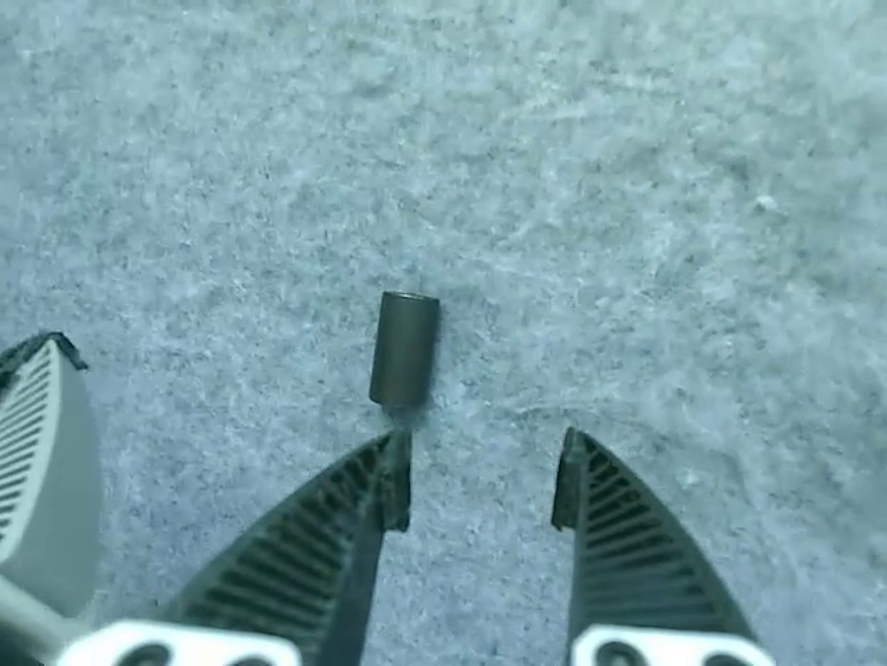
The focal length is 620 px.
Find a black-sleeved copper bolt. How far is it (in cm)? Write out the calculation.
Location: (408, 315)
Endpoints: (397, 408), (412, 293)
Apparent size = √((412 - 397)² + (408 - 293)²) = 116 px
True size ≈ 3.5 cm
Distance = focal length · true size / apparent size = 620 · 3.5 / 116 = 18.7 cm
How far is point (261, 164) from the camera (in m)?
0.216
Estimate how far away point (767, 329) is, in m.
0.167
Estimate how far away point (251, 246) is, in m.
0.219
